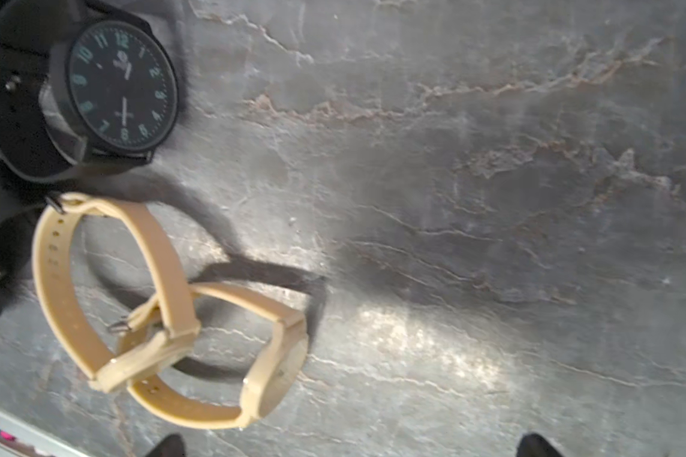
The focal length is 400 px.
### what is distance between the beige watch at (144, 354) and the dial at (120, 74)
8.5 centimeters

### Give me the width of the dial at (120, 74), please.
3.5 centimeters

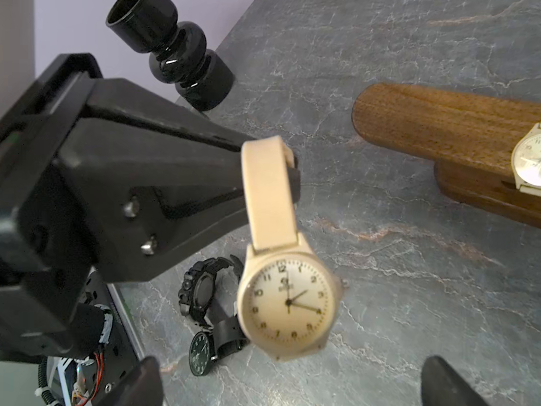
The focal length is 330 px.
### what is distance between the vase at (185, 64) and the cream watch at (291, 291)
47.7 centimeters

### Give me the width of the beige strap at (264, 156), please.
1.5 centimeters

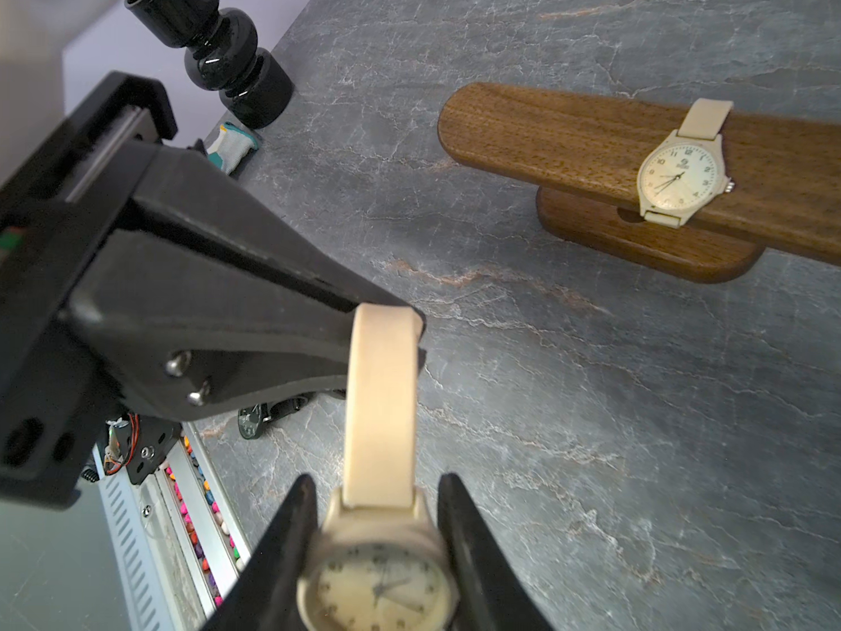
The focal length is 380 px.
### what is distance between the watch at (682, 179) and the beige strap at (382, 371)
17.9 centimeters

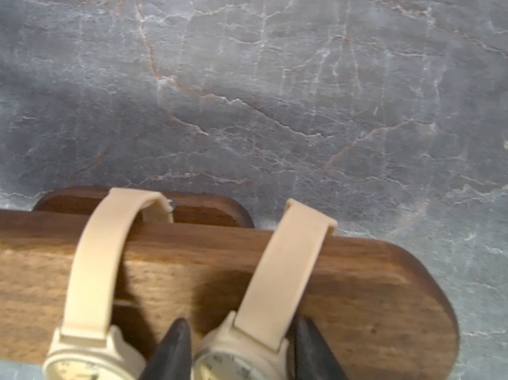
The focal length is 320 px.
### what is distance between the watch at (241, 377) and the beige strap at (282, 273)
2.9 centimeters

